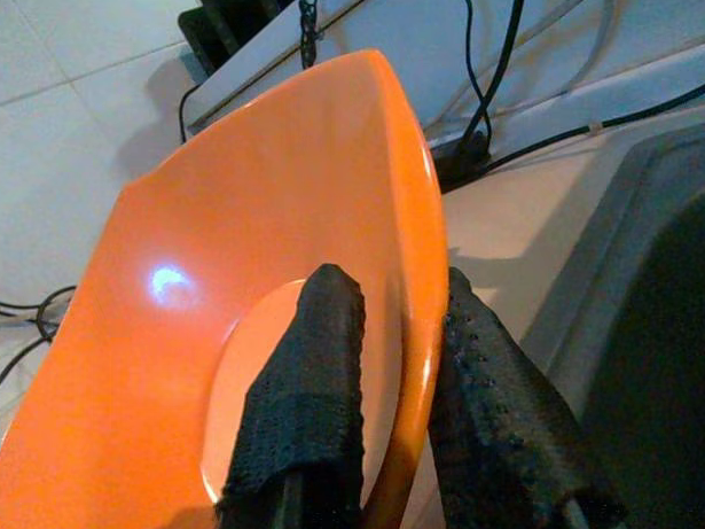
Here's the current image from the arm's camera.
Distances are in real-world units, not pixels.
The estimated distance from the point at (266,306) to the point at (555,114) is 33.1 cm.
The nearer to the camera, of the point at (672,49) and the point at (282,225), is the point at (282,225).
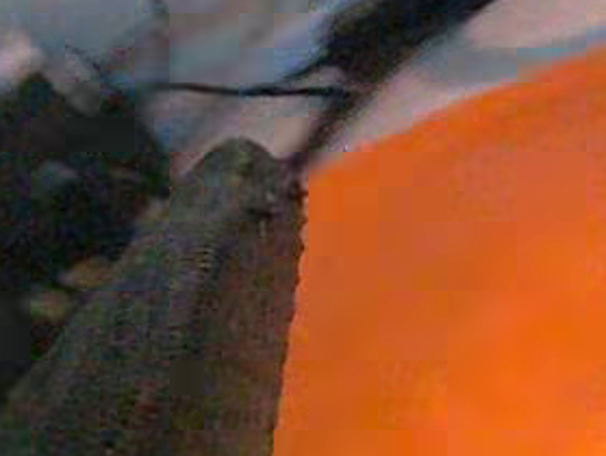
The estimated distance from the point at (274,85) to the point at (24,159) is 14.8 cm.
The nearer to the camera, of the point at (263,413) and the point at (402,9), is the point at (263,413).
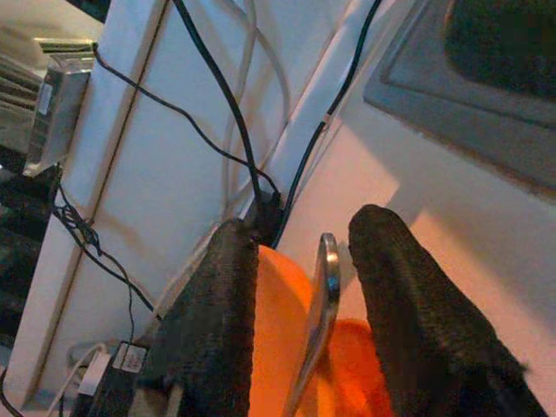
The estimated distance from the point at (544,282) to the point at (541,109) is 7.3 cm.
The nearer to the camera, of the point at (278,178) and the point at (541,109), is the point at (541,109).
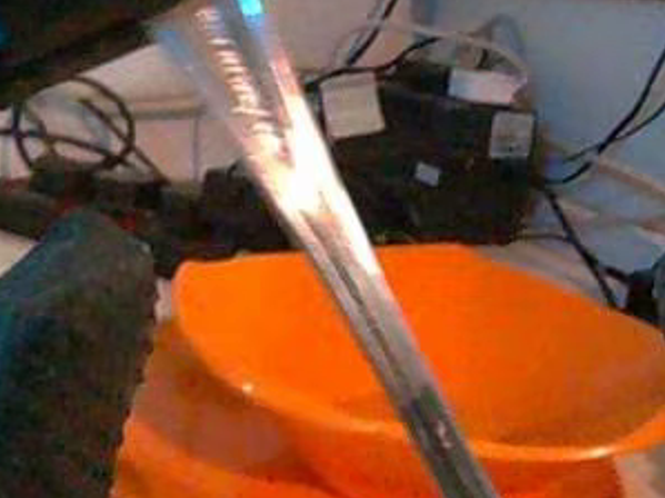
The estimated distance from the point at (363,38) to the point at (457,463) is 70.4 cm.
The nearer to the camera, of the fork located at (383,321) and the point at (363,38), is the fork located at (383,321).
